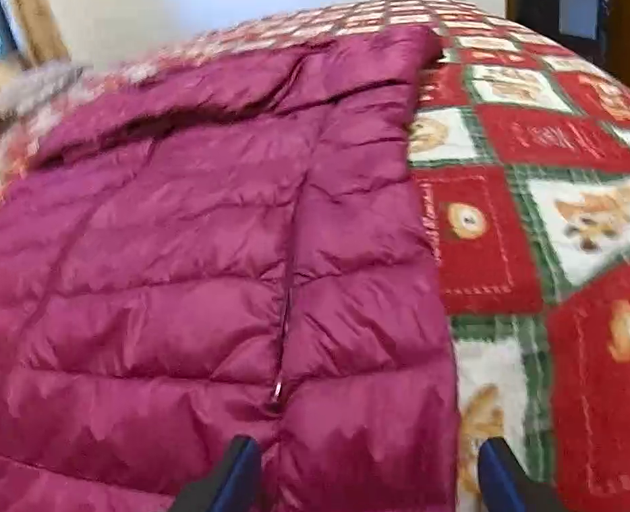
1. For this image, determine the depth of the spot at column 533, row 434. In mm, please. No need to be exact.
113 millimetres.
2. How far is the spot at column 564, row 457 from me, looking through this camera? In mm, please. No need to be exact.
97 millimetres.
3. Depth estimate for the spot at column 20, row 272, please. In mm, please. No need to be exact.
222 millimetres.
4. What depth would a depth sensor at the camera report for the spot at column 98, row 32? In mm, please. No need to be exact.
1804 millimetres.
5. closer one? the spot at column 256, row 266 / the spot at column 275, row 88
The spot at column 256, row 266.
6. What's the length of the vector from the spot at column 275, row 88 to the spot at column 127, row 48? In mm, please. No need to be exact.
2139 millimetres.
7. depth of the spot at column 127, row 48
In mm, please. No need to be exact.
1902 millimetres.
